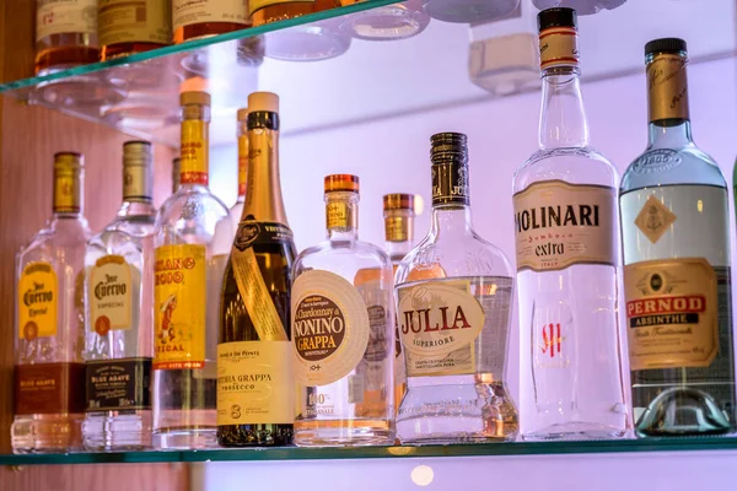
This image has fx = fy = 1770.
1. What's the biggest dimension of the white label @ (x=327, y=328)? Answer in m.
0.09 meters
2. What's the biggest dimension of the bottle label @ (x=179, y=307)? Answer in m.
0.10 meters
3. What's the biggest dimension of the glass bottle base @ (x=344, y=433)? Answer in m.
0.08 meters
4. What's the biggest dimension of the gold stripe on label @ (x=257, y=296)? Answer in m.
0.08 meters
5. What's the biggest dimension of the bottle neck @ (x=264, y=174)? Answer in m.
0.09 meters
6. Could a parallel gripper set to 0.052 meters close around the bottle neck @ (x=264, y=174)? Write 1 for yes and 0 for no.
1
